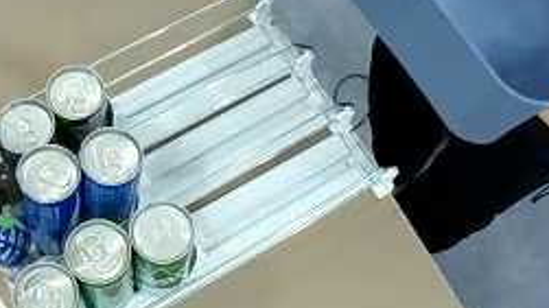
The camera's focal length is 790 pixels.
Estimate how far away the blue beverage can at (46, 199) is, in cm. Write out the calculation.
True size ≈ 4.4 cm
Endpoints: (22, 199), (77, 199)
Size in the image = 77 − 22 = 55 px
Distance = focal length × true size ÷ size in the image = 790 × 4.4 ÷ 55 = 63.2 cm
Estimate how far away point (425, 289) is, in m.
0.75
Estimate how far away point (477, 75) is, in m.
0.52
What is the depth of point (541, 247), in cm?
178.3
